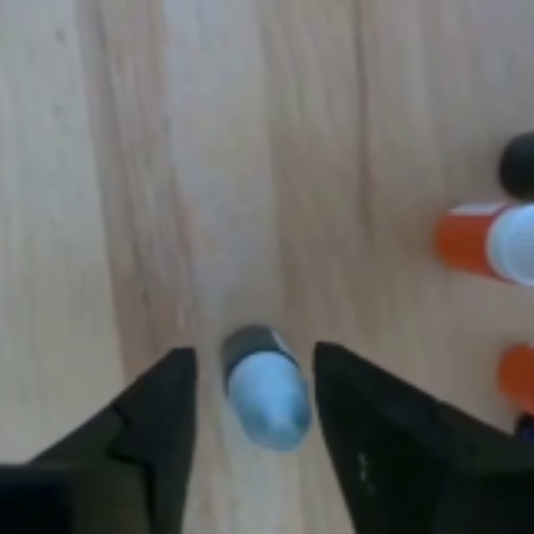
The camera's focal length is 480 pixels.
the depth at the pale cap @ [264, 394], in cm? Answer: ~9.3 centimetres.
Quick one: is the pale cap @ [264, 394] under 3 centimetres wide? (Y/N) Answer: Y.
